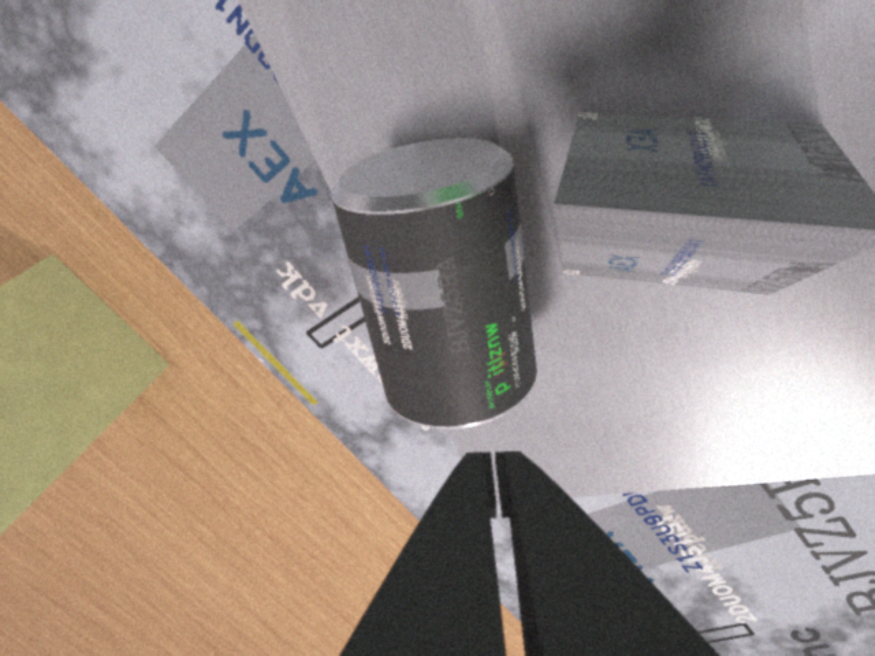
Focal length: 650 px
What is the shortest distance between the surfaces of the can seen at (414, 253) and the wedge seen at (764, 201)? 1.5 centimetres
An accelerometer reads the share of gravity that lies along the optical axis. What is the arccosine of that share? 37°
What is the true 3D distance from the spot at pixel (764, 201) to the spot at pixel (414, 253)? 11.5 centimetres
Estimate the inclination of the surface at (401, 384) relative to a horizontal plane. 25°
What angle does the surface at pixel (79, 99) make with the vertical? 90°
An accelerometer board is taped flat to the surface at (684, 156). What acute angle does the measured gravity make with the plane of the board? 0°
